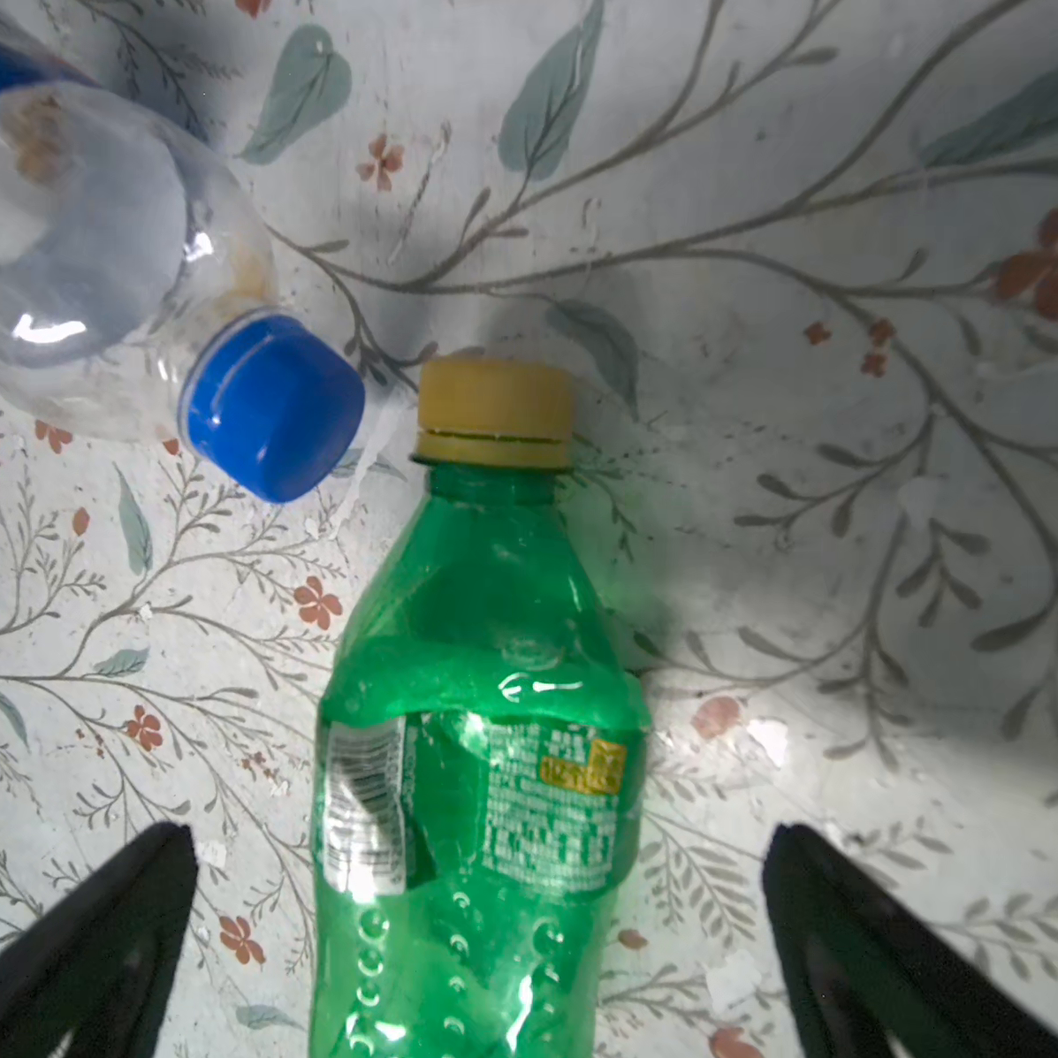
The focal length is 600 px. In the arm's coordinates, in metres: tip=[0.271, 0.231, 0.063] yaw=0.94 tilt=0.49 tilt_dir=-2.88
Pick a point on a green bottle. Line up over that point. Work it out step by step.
Green bottle: pixel (470, 734)
Where the gripper would land: (520, 776)
Offset right in the picture ≈ -0.010 m
Offset up in the picture ≈ 0.007 m
Picture right, in the arm's axes = (cos(yaw), sin(yaw)) = (cos(0.94), sin(0.94)) = (0.590, 0.808)
Picture up, in the arm's axes = (-sin(yaw), cos(yaw)) = (-0.808, 0.590)
Move = offset right × picture right + offset up × picture up = -0.010 × (0.590, 0.808) + 0.007 × (-0.808, 0.590) = (-0.012, -0.004) m
Target = tip + move = (0.271, 0.231) + (-0.012, -0.004) = (0.259, 0.227) m
Length of the move = √((-0.012)² + (-0.004)²) = 0.013 m
Lined up before moving (within 0.02 m)? 0.013 < 0.02, so yes
